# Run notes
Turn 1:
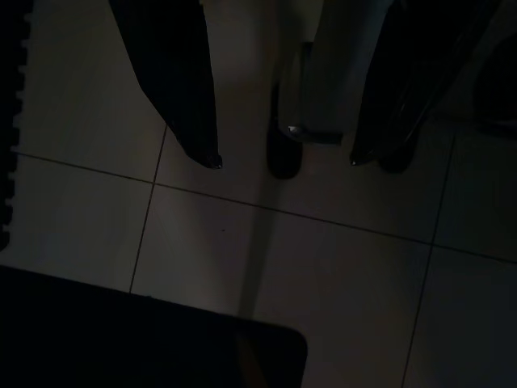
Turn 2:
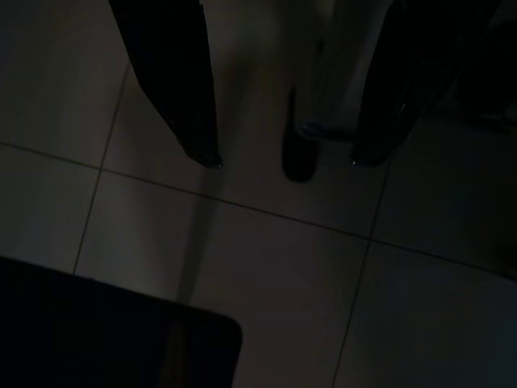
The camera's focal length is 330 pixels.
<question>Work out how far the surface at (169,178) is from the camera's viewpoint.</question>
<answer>25.5 in</answer>
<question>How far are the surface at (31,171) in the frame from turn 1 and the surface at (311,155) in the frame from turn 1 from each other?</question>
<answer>22.9 in</answer>
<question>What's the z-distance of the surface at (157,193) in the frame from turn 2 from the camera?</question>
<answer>25.4 in</answer>
